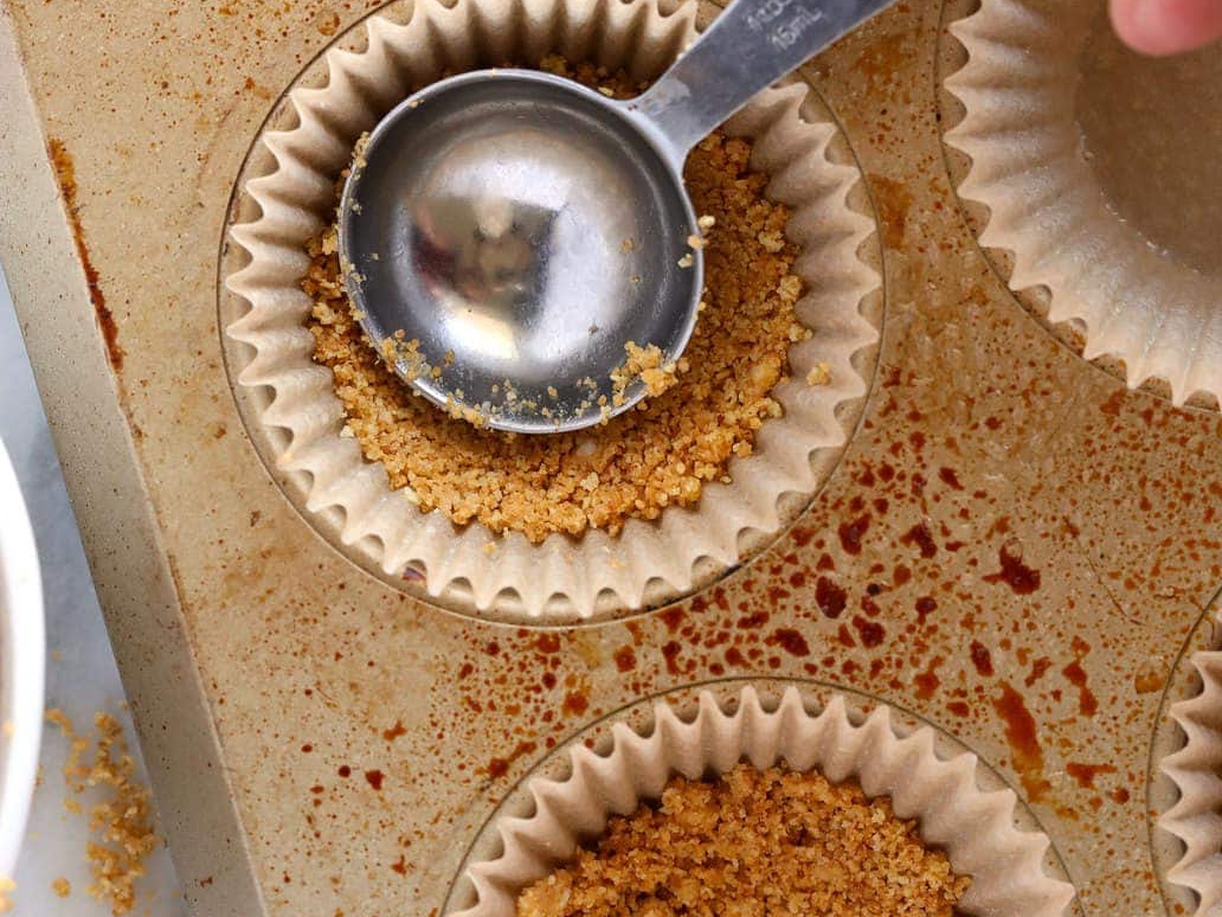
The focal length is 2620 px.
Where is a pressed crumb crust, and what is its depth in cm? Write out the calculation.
Position in the image: (637, 436)
Edges: (385, 469), (798, 295)
Apparent size = sqrt((798 - 385)^2 + (469 - 295)^2) = 448 px
True size: about 4.9 cm
Depth = focal length * true size / apparent size = 2620 * 4.9 / 448 = 28.7 cm
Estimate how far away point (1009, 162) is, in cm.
28.2
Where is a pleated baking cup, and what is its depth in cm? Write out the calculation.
Position in the image: (309, 386)
Edges: (296, 85), (782, 521)
Apparent size = sqrt((782 - 296)^2 + (521 - 85)^2) = 653 px
True size: about 7.0 cm
Depth = focal length * true size / apparent size = 2620 * 7.0 / 653 = 28.1 cm
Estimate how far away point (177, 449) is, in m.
0.28
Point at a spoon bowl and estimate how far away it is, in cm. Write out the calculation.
Position in the image: (521, 250)
Edges: (385, 117), (645, 386)
Apparent size = sqrt((645 - 385)^2 + (386 - 117)^2) = 374 px
True size: about 4.0 cm
Depth = focal length * true size / apparent size = 2620 * 4.0 / 374 = 28.0 cm
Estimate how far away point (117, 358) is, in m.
0.28
